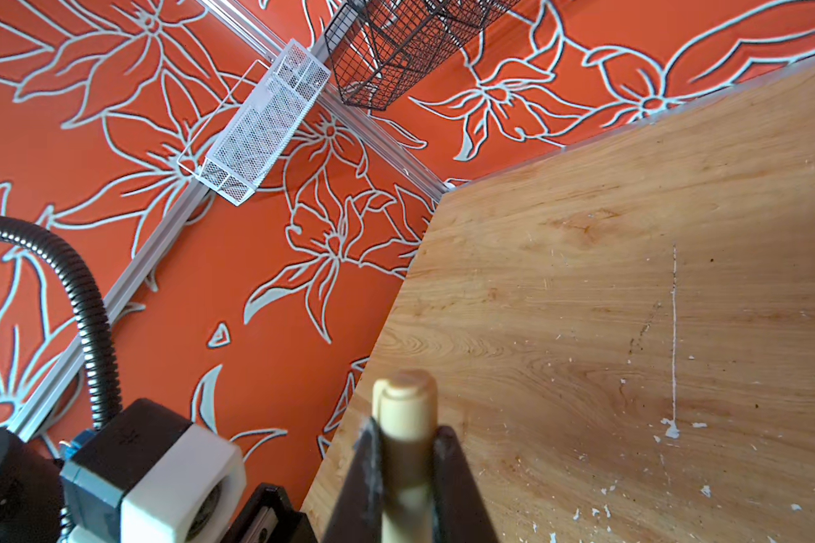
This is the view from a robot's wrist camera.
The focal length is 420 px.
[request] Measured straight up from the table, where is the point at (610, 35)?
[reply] 0.116 m
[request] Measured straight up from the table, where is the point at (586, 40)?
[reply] 0.126 m
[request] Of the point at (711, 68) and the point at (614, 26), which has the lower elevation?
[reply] the point at (711, 68)
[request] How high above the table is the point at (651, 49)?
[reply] 0.072 m
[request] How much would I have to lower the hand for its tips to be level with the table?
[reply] 0.314 m
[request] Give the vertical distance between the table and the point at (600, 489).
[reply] 0.000 m
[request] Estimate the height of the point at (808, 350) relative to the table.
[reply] 0.000 m
